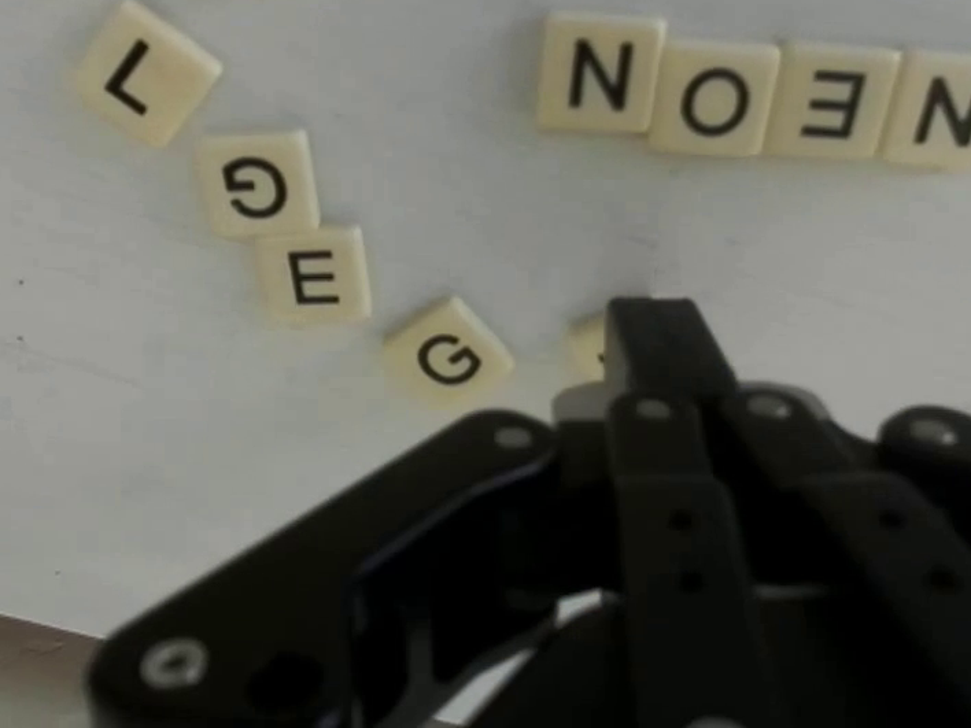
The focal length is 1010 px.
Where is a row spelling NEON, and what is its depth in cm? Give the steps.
Pixel: (800, 100)
Opposite edges: (772, 154), (784, 44)
Span in the image = sqrt((784 - 772)^2 + (154 - 44)^2) = 111 px
Real span ≈ 1.8 cm
Distance from the camera = focal length * real span / span in the image = 1010 * 1.8 / 111 = 16.4 cm
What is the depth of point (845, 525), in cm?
9.7
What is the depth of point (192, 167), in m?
0.17
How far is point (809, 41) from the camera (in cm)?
16.0
